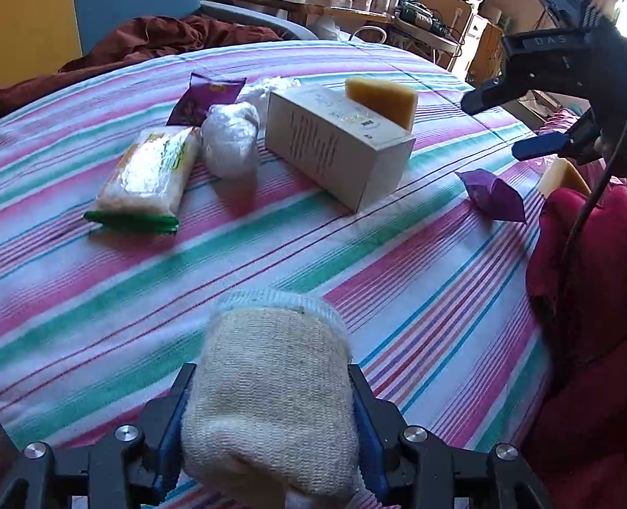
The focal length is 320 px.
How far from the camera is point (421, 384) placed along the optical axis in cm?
15.2

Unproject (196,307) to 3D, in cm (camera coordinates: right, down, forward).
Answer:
(-5.7, 2.6, 15.0)

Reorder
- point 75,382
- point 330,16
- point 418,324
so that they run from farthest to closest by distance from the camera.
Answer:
point 330,16
point 418,324
point 75,382

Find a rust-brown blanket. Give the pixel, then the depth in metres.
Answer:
[166, 37], 0.480 metres

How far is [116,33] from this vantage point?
1.319ft

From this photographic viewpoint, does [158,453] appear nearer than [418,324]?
Yes

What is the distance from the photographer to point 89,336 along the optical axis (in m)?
0.125

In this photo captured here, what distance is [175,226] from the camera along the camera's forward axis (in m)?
0.165

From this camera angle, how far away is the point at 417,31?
1.363 m

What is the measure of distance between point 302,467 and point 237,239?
13.7 centimetres

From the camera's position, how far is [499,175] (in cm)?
33.0

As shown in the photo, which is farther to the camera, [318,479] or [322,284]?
[322,284]

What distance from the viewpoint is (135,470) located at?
0.177ft

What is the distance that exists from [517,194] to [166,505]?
1.018 ft

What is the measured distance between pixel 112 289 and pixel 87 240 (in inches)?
1.71

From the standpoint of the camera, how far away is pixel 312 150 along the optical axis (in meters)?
0.222

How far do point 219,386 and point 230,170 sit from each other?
0.497ft

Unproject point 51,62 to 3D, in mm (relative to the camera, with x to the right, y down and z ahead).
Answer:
(-649, -539, 521)
